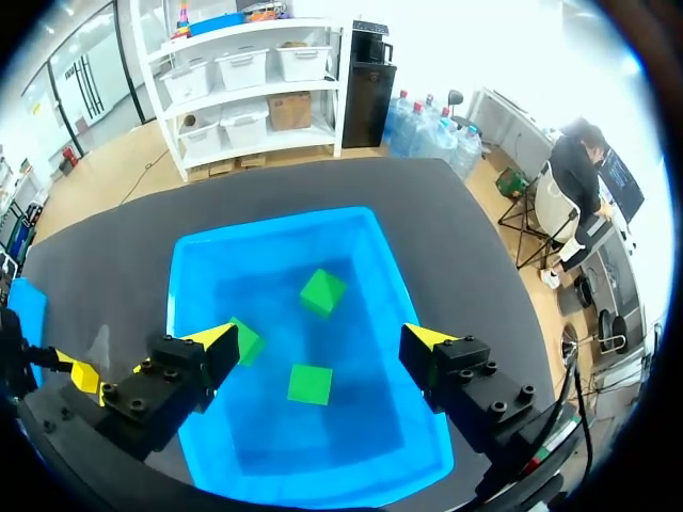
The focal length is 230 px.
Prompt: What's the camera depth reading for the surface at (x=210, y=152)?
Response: I'd estimate 124.2 centimeters.

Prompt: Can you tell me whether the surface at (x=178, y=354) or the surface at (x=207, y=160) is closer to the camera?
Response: It looks like the surface at (x=178, y=354) is nearer.

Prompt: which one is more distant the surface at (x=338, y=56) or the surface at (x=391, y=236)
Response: Probably the surface at (x=338, y=56).

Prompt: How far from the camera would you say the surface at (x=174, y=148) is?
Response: It's roughly 111.4 centimeters from the lens.

